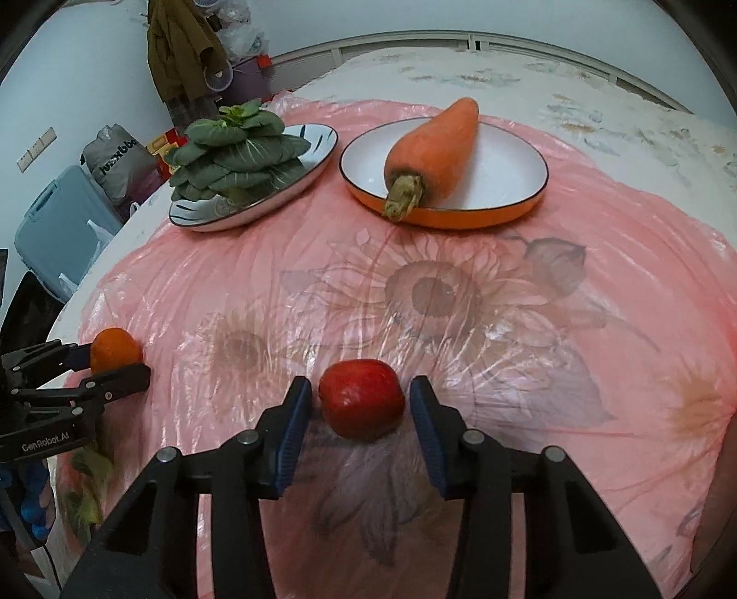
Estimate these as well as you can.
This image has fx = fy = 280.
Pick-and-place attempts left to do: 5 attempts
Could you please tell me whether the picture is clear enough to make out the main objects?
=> Yes, the main objects are reasonably clear and well enough lit to make out.
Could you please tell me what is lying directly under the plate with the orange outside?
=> The plate is sitting on a translucent pinkish plastic sheet that covers the table.
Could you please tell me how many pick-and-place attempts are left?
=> There are 5 attempts left.
How much is the distance from pixel (x=379, y=136) to the small red fruit at pixel (x=361, y=399)? Tell me briefly.
=> Best guess: 9.4 in.
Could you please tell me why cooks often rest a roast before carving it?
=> Resting a roast helps it hold on to more of its juices when it is carved.
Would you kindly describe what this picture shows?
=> Two black robot grippers are at a table covered in pinkish plastic, with a round red fruit or vegetable between the jaws of one, an orange item held by the other, and a carrot and leafy greens on plates behind.
